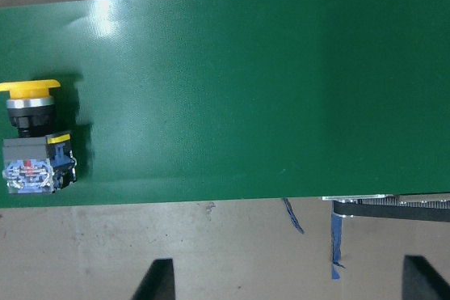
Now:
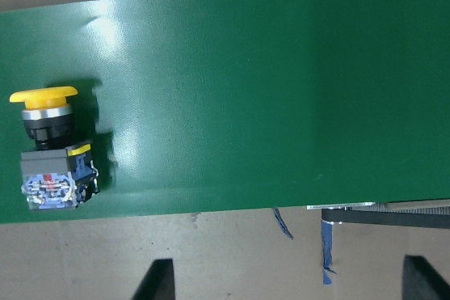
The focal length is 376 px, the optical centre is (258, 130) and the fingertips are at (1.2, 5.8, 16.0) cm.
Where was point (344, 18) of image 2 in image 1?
[358, 22]
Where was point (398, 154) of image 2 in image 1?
[406, 148]
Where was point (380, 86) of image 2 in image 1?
[388, 87]
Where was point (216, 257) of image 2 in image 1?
[229, 250]
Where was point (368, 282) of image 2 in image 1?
[376, 278]
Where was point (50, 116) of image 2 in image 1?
[32, 105]
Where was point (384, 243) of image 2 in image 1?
[391, 239]
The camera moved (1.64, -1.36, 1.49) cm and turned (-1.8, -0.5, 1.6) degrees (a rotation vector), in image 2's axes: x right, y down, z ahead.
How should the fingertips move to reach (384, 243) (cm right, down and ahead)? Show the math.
Same point in image 1: (391, 239)
Lens distortion: small
Without the rotation = (391, 239) rotated by (1.8, 0.5, -1.6) degrees = (396, 223)
Parallax in y = 223 - 243 = -20 px
Pixels from centre = 223 - 130 = 93 px
Depth = (focal length * move down - pixels from centre * move ahead) / parallax = (376 * (-1.36) - 93 * 1.49) / (-20) = (-511.36 - 138.57) / (-20) = -649.93 / (-20) = 32.5 cm
Right of the camera = (x - centre x) * depth / focal length = (384 - 258) * 32.5 / 376 = 10.9 cm
Down from the camera = (y - centre y) * depth / focal length = (243 - 130) * 32.5 / 376 = 9.8 cm
Offset = (right, down, depth) - fingertips = (10.9, 9.8, 32.5) - (1.2, 5.8, 16.0) = (9.7, 4.0, 16.5) cm
If I closed now, would that point be between the fingertips? no
